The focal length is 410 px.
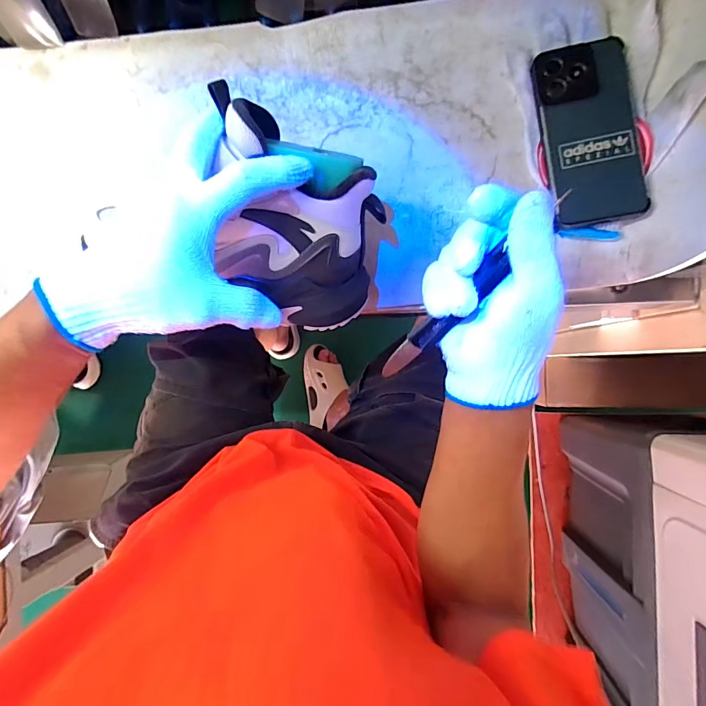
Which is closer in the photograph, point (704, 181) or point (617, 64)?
point (704, 181)

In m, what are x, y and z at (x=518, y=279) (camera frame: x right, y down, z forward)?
(0.111, -0.049, 0.274)

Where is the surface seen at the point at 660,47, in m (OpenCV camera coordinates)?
(0.274, -0.272, 0.365)

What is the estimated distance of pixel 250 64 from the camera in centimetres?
41.6

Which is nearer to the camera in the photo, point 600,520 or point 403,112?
point 403,112

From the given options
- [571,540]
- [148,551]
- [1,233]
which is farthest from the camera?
[571,540]

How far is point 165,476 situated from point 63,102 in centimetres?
42.5

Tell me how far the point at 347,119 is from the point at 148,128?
0.690 feet

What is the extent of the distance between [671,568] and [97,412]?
1.400 m

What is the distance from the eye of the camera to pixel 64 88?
0.433 metres

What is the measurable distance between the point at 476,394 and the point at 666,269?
0.201 meters

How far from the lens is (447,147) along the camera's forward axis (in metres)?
0.401

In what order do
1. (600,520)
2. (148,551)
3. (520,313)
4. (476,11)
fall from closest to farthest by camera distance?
(520,313), (148,551), (476,11), (600,520)

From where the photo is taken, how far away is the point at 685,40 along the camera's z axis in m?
0.354

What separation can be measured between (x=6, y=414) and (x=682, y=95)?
56.7cm

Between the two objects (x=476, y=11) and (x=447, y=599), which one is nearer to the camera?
(x=447, y=599)

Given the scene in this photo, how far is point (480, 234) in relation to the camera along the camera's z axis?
282 mm

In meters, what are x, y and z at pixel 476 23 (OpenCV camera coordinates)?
(0.121, -0.321, 0.399)

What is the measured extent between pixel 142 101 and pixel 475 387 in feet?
1.446

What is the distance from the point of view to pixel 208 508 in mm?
379

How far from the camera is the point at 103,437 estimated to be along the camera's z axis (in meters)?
1.261

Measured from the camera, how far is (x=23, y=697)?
0.640 feet

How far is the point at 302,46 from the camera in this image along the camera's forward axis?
1.347 ft
